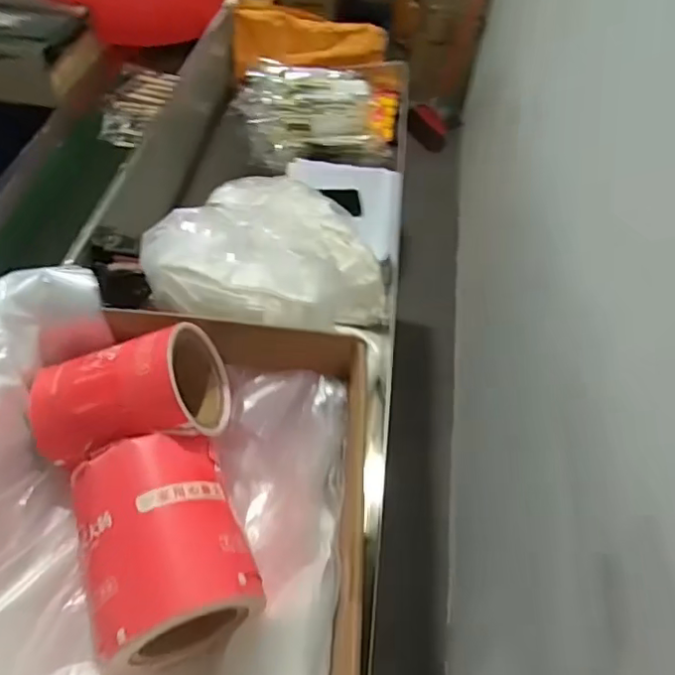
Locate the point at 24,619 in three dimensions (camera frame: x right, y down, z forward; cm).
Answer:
(-24.3, 21.9, 44.7)

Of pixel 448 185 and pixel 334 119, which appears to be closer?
pixel 334 119

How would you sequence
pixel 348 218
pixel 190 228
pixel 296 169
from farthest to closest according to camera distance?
pixel 296 169 > pixel 348 218 > pixel 190 228

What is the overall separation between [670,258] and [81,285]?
83.4 cm

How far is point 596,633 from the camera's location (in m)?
0.675

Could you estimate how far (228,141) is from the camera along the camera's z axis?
130.0 cm

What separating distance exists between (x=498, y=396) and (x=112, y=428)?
3.085ft

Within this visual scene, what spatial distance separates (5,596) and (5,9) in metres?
1.679

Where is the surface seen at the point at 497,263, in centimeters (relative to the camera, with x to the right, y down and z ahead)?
(47.1, -21.7, 169.5)

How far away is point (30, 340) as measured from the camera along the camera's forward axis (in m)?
0.526

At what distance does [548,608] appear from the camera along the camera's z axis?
77.9cm

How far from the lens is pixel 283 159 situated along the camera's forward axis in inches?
49.80

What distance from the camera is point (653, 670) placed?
536 mm

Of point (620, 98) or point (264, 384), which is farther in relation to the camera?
point (620, 98)

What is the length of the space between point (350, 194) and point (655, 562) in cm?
82.8

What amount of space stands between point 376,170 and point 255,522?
2.947 feet

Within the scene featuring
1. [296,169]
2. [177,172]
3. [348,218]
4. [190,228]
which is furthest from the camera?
[296,169]

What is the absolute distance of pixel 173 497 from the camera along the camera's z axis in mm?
447

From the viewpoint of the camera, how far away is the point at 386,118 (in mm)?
1327

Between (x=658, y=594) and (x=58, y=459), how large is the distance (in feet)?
1.900

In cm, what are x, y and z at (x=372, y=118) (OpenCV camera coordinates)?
(8.1, -50.1, 132.1)

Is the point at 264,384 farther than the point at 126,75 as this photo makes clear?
No

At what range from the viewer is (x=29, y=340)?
52.5 centimetres
